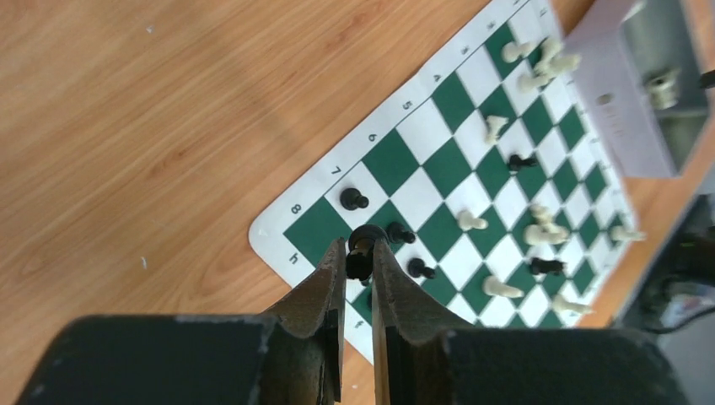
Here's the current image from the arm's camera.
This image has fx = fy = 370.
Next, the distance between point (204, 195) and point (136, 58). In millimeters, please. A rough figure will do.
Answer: 80 mm
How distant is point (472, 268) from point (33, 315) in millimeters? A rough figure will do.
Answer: 296 mm
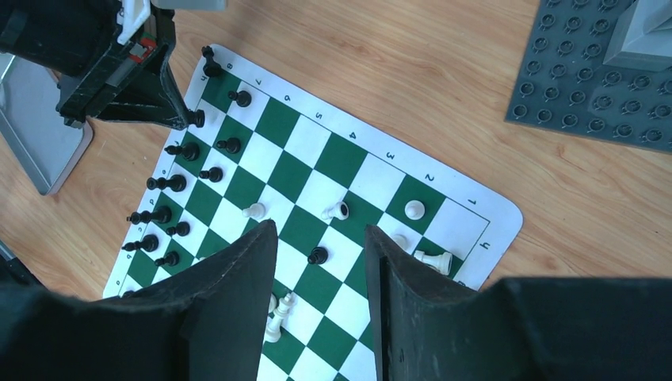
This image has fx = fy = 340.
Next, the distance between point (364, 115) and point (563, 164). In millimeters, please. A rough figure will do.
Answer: 156 mm
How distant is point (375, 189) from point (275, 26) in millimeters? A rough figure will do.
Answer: 181 mm
